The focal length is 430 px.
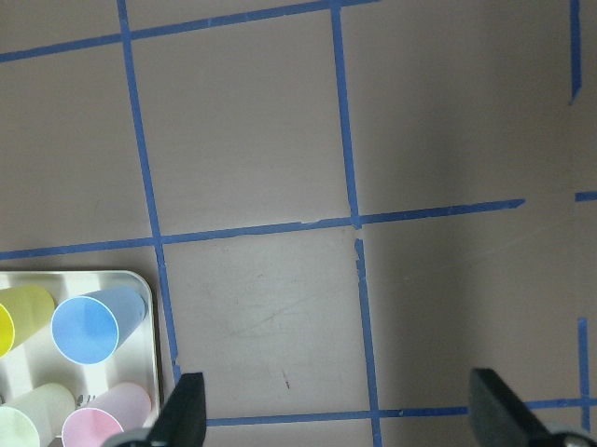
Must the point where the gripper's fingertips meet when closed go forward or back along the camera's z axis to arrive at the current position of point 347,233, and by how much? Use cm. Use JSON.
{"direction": "forward", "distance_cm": 34.1}

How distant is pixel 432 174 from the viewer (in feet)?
1.586

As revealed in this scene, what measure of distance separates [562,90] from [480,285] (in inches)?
8.95

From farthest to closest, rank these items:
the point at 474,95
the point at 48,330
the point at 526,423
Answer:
the point at 48,330 > the point at 474,95 > the point at 526,423

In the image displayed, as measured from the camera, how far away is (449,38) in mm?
463

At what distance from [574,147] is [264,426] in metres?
0.485

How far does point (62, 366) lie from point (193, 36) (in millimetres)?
444

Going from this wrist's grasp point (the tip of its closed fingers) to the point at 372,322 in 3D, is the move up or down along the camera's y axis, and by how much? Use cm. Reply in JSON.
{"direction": "down", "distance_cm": 5.8}

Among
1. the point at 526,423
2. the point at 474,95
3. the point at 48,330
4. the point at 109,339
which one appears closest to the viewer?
the point at 526,423

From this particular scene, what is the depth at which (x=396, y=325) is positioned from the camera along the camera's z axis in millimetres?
510

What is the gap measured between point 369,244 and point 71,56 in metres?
0.413

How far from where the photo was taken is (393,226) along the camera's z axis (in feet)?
1.624

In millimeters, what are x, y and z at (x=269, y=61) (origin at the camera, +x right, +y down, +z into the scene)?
(-36, -183, 485)

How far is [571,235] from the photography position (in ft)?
1.565

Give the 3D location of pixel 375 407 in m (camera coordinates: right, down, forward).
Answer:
(0.090, 0.222, 0.525)

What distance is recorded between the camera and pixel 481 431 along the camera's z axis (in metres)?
0.135

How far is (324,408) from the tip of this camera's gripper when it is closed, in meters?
0.408

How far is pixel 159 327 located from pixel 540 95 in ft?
1.685

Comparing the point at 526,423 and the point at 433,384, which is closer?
the point at 526,423

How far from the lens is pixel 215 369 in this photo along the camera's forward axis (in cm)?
54.0

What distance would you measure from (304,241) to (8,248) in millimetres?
377

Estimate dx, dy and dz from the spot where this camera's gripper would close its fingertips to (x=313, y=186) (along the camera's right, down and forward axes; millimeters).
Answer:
(2, -102, 338)

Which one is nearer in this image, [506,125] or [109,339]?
[506,125]

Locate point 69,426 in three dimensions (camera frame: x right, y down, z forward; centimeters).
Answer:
(-26.0, 22.7, 48.3)

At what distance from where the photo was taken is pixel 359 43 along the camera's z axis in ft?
1.550

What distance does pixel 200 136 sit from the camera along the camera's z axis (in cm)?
50.4
